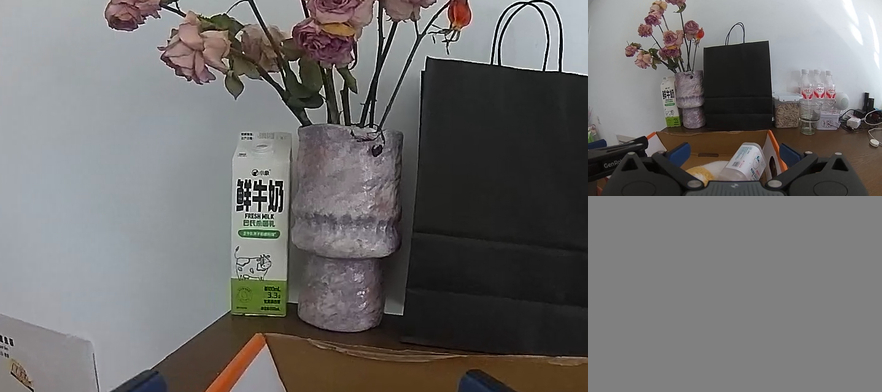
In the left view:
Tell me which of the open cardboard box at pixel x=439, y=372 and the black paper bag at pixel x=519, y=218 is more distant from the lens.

The black paper bag.

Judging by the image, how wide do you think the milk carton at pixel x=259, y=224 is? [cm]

About 7.2 centimeters.

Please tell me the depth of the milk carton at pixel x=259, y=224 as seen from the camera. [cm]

About 56.8 centimeters.

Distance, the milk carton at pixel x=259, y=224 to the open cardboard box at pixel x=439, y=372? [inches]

About 12.4 inches.

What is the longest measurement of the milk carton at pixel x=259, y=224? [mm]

About 238 millimeters.

